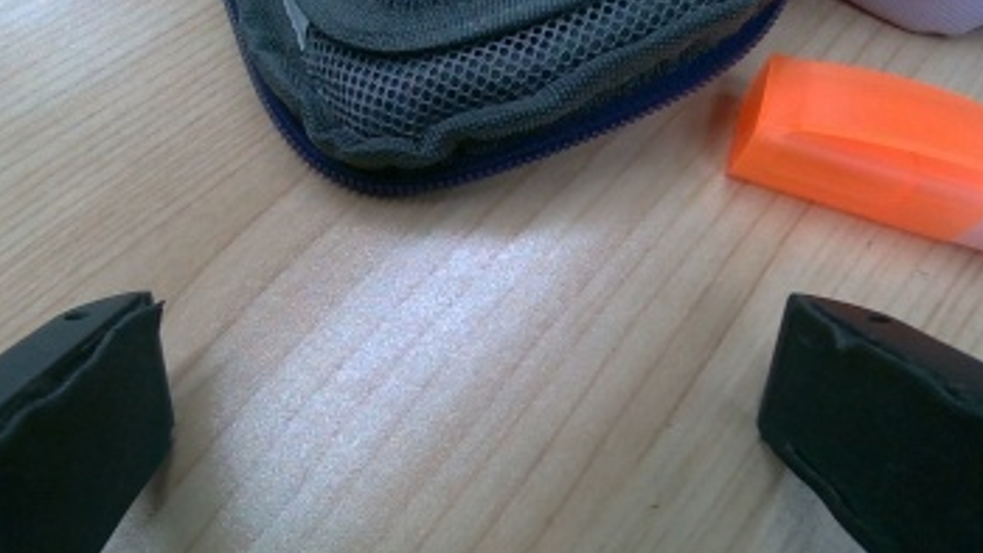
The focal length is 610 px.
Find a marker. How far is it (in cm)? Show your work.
Location: (880, 150)
Edge pixels: (870, 220), (911, 80)
Size in the image = √((911 − 870)² + (220 − 80)²) = 146 px
True size ≈ 2.5 cm
Depth = focal length × true size / size in the image = 610 × 2.5 / 146 = 10.4 cm
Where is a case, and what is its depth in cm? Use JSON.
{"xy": [492, 65], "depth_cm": 10.1}
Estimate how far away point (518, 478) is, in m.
0.09
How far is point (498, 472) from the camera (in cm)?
9.4
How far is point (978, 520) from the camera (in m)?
0.06
